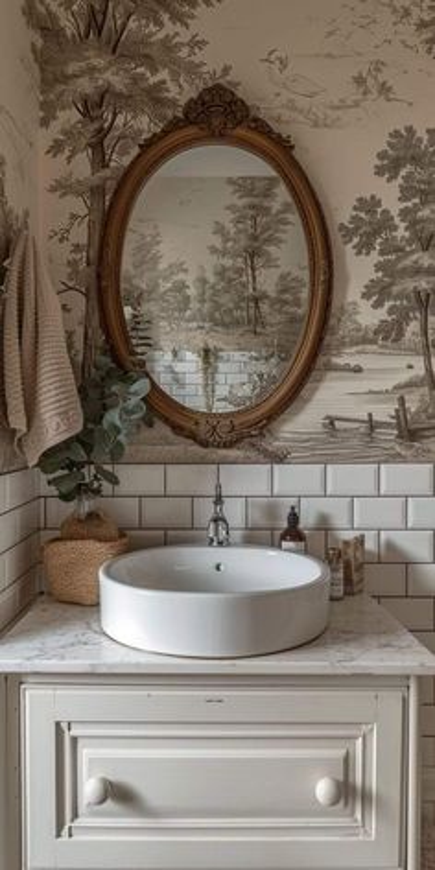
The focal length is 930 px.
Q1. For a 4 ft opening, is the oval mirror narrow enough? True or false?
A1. True.

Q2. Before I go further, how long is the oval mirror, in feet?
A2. The maximum extent of the oval mirror is roughly 2.5 ft.

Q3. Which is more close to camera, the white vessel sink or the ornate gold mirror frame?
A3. The nearer to the camera, of the white vessel sink and the ornate gold mirror frame, is the white vessel sink.

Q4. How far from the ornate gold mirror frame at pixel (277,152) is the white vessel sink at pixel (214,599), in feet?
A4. Between the white vessel sink at pixel (214,599) and the ornate gold mirror frame at pixel (277,152), the distance is 3.3 ft.

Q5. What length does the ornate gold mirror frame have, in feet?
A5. The length of the ornate gold mirror frame is about 2.6 ft.

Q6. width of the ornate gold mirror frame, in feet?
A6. The span of the ornate gold mirror frame from edge to edge is 1.6 ft.

